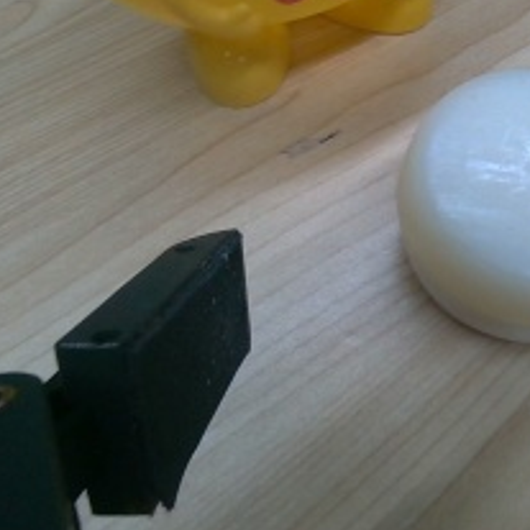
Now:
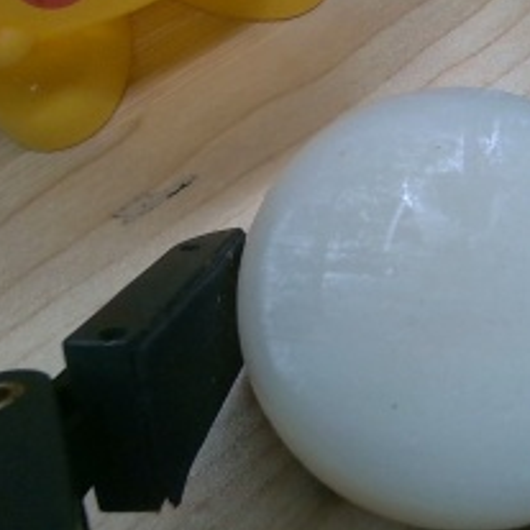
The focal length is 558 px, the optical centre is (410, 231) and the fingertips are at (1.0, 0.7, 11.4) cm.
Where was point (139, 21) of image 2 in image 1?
[296, 28]
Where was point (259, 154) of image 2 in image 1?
[384, 120]
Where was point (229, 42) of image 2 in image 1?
[359, 46]
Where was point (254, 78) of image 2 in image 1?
[378, 71]
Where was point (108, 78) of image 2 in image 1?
[280, 61]
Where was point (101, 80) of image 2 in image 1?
[277, 62]
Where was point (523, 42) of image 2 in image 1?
out of view
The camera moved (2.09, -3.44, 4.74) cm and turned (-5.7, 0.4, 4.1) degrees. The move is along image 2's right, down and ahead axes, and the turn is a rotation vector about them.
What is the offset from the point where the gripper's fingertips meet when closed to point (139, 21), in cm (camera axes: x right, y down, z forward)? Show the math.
Match in image 1: (296, 28)
Lens distortion: small
Corrected for the turn = (296, 28) rotated by (5.7, -0.4, -4.1) degrees = (270, -28)
Disparity in x = 270 - 139 = 131 px
Pixels from centre = 270 - 410 = -140 px
Depth = (focal length * move right - pixels from centre * move ahead) / disparity = (558 * 2.09 - (-140) * 4.74) / 131 = (1166.22 - (-663.6)) / 131 = 1829.82 / 131 = 14.0 cm
Right of the camera = (x - centre x) * depth / focal length = (139 - 410) * 14.0 / 558 = -6.8 cm
Down from the camera = (y - centre y) * depth / focal length = (21 - 231) * 14.0 / 558 = -5.3 cm
From the fingertips = (right, down, depth) - fingertips = (-6.8, -5.3, 14.0) - (1.0, 0.7, 11.4) = (-7.8, -6.0, 2.6) cm
If I closed now, would that point be between the fingertips? no
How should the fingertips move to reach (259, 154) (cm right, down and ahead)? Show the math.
Match in image 1: (384, 120)
Lens distortion: small
Corrected for the turn = (384, 120) rotated by (5.7, -0.4, -4.1) degrees = (369, 63)
Disparity in x = 369 - 259 = 110 px
Pixels from centre = 369 - 410 = -41 px
Depth = (focal length * move right - pixels from centre * move ahead) / disparity = (558 * 2.09 - (-41) * 4.74) / 110 = (1166.22 - (-194.34)) / 110 = 1360.56 / 110 = 12.4 cm
Right of the camera = (x - centre x) * depth / focal length = (259 - 410) * 12.4 / 558 = -3.4 cm
Down from the camera = (y - centre y) * depth / focal length = (154 - 231) * 12.4 / 558 = -1.7 cm
From the fingertips = (right, down, depth) - fingertips = (-3.4, -1.7, 12.4) - (1.0, 0.7, 11.4) = (-4.4, -2.4, 1.0) cm
If I closed now, would that point be between the fingertips? no
